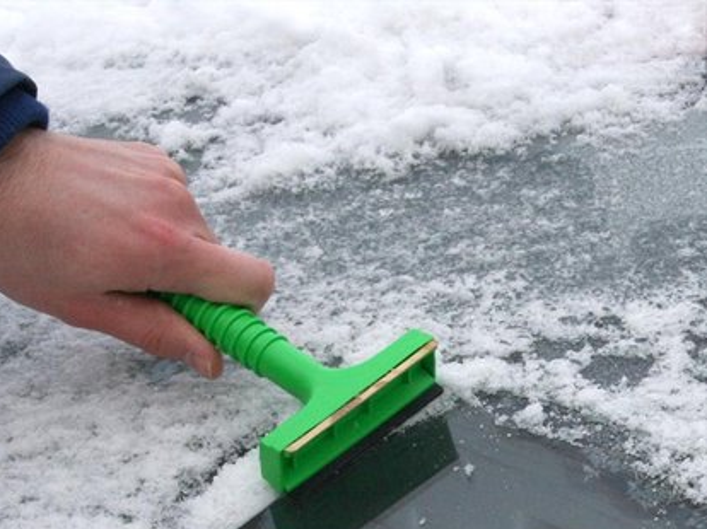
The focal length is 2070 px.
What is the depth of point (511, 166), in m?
0.996
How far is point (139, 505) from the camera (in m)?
0.827
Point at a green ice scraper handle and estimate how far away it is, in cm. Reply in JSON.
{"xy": [251, 343], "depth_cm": 85.4}
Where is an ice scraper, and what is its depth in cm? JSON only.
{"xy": [318, 389], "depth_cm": 83.4}
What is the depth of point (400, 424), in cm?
85.1
